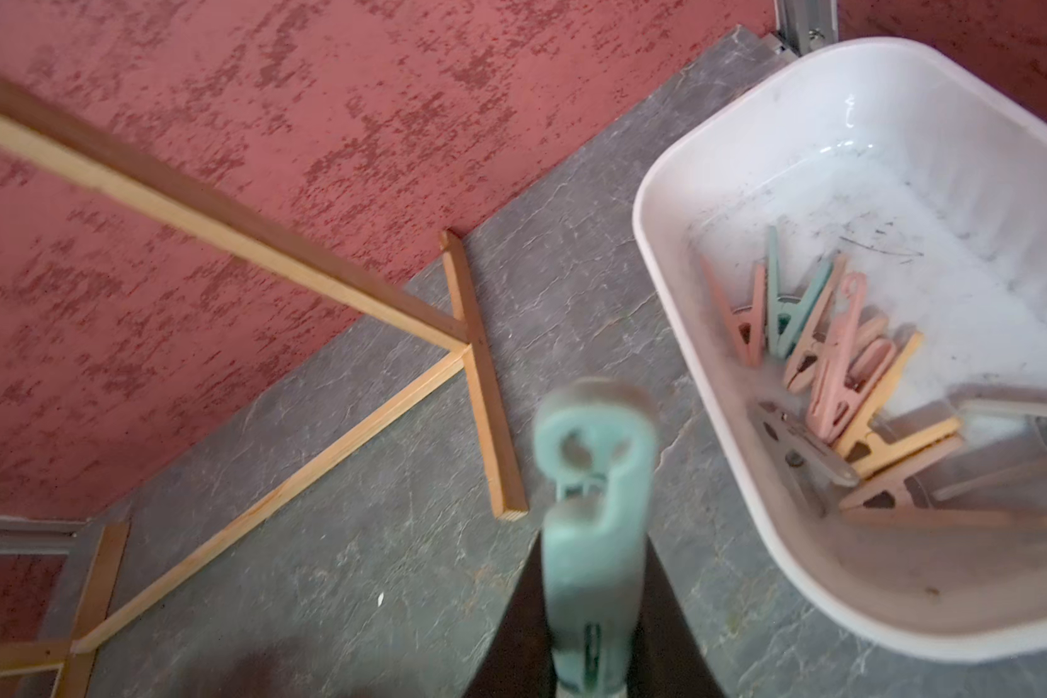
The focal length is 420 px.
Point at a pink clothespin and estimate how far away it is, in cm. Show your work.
Pixel: (843, 384)
Edges: (824, 351), (885, 369)
Size in the image = √((885 - 824)² + (369 - 351)²) = 64 px
Real size ≈ 3.2 cm
Depth = focal length × real size / size in the image = 420 × 3.2 / 64 = 21.0 cm
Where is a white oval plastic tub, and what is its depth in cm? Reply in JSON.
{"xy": [1012, 250], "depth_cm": 20.1}
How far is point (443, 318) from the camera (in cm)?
33.3
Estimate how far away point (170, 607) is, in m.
0.450
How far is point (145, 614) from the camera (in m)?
0.468
